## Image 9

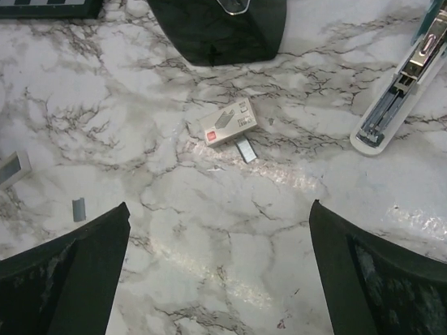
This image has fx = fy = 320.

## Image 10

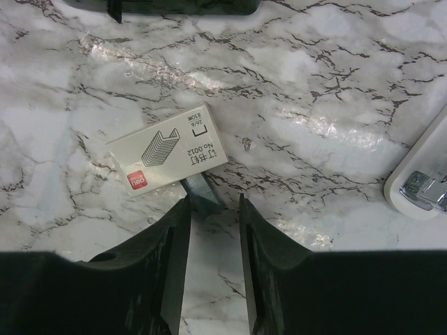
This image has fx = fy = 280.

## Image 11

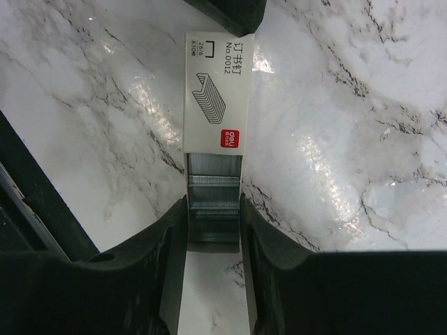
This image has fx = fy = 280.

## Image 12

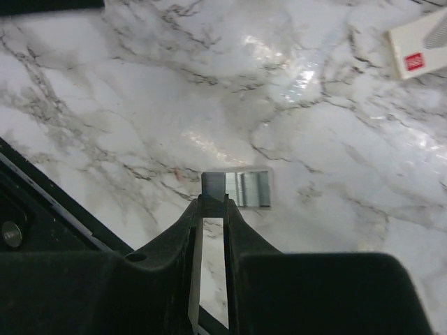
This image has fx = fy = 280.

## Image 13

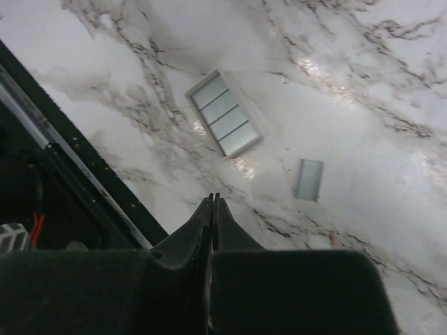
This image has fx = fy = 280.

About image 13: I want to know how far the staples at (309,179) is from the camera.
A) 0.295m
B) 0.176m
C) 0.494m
B

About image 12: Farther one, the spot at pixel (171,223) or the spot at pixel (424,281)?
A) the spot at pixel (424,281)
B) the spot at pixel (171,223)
B

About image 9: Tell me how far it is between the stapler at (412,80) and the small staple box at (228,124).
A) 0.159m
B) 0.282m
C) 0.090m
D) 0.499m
A

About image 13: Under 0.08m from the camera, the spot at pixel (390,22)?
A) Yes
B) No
B

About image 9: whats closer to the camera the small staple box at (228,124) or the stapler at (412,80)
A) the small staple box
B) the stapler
B

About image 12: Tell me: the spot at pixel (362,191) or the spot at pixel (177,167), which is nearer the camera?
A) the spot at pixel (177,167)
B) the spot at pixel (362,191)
B

